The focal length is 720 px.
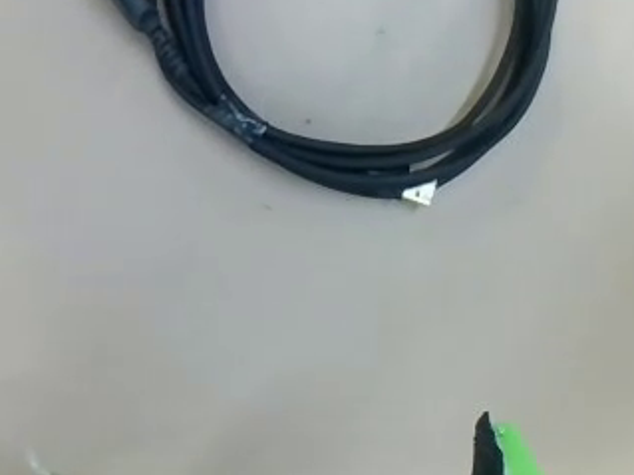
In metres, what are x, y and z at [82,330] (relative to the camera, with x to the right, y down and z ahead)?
(-0.095, 0.037, 0.279)

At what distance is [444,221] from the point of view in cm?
29.4

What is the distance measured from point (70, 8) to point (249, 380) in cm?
16.7

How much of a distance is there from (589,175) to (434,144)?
8.0 cm

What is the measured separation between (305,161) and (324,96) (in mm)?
30

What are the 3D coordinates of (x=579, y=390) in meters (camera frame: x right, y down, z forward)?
(0.122, 0.069, 0.313)

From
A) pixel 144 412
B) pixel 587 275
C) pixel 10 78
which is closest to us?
pixel 10 78

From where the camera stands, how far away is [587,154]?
300 millimetres

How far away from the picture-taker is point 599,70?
29.7cm

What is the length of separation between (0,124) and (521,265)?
22.3 cm

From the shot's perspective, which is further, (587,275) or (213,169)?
(587,275)

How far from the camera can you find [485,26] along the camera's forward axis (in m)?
0.287

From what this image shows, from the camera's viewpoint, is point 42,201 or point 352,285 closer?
point 42,201

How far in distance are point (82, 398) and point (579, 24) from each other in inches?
10.44

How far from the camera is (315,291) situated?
0.290 m

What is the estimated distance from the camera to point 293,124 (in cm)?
28.1

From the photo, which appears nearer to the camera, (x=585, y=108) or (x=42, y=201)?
(x=42, y=201)

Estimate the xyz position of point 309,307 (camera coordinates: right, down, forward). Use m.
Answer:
(-0.003, 0.028, 0.291)

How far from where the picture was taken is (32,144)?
26.8cm

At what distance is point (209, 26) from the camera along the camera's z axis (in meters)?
0.273

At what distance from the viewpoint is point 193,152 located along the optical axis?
27.7cm

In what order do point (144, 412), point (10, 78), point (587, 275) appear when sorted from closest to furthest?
point (10, 78) → point (144, 412) → point (587, 275)

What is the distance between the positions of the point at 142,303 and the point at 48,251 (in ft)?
0.142
